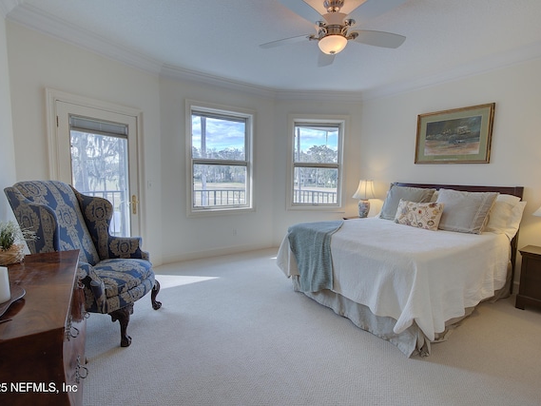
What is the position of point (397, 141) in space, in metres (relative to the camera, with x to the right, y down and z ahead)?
(1.92, -0.93, 4.18)

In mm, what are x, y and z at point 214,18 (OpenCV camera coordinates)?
(-486, -1607, 2464)

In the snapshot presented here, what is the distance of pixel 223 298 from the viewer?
288cm

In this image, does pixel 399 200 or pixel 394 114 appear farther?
pixel 394 114

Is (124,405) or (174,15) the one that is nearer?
(124,405)

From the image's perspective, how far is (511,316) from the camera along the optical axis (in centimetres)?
254

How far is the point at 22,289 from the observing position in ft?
3.72

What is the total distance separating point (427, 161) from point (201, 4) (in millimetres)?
3273

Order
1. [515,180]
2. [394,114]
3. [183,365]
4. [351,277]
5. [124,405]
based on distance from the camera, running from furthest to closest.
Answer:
[394,114] → [515,180] → [351,277] → [183,365] → [124,405]

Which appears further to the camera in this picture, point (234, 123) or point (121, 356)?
point (234, 123)

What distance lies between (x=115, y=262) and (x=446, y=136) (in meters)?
3.98

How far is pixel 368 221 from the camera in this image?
11.2 ft

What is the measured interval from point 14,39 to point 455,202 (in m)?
4.47

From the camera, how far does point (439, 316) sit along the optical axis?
6.44 ft

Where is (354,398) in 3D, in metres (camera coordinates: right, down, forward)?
(0.48, 1.12, 1.59)

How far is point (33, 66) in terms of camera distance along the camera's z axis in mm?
2573

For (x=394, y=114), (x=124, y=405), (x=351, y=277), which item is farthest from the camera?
(x=394, y=114)

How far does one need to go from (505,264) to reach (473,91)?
2.05 m

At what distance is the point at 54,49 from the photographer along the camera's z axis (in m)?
2.70

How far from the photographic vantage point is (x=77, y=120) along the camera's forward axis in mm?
2904

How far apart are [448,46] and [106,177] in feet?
12.9

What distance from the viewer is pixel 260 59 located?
10.9 ft

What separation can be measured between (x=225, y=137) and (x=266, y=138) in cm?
67
